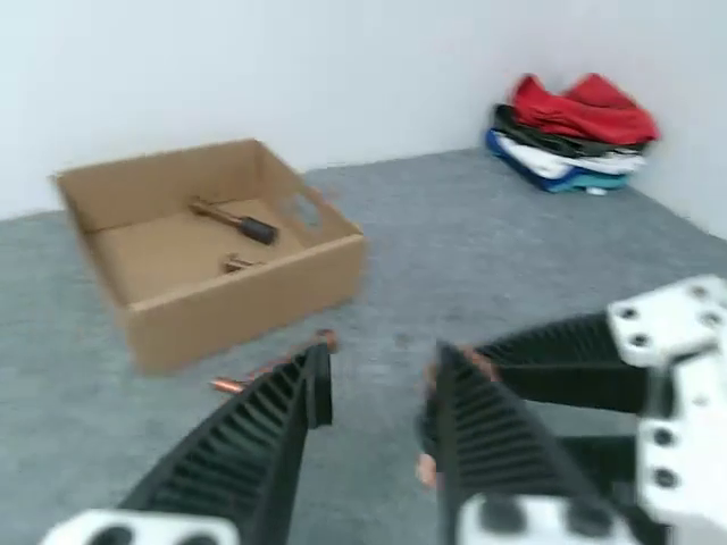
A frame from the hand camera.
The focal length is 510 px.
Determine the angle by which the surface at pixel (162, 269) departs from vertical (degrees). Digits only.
89
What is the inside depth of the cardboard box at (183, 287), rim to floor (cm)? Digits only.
6
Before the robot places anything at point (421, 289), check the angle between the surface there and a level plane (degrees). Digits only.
0
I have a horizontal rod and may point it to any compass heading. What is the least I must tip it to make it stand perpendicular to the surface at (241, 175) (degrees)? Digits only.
1
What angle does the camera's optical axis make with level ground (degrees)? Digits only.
39
